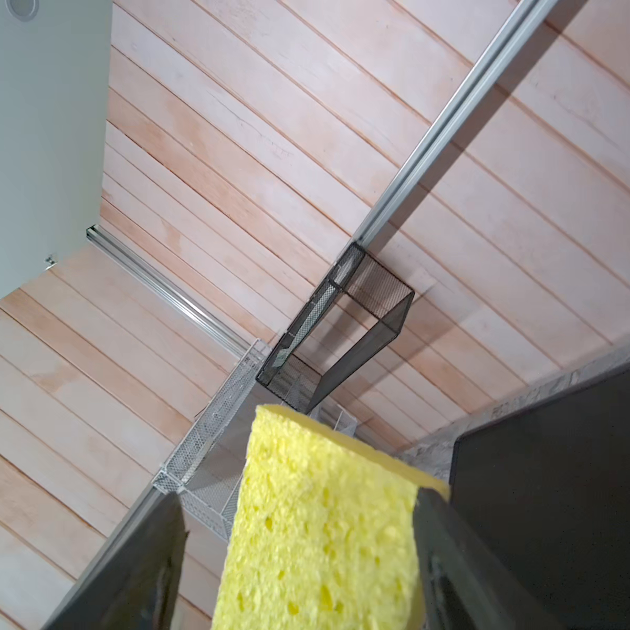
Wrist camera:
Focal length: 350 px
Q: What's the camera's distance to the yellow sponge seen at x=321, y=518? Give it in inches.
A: 4.5 in
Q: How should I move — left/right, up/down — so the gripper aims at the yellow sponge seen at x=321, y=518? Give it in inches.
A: 0.2 in to the right and 0.8 in down
